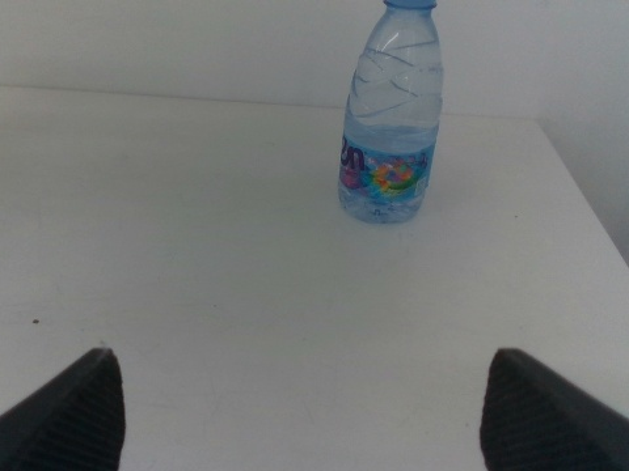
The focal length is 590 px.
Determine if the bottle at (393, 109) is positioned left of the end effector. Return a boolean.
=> False
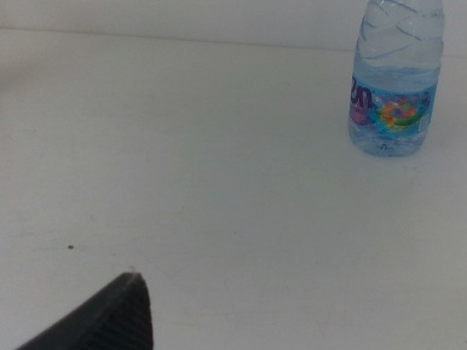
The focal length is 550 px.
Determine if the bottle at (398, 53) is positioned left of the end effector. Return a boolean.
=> False
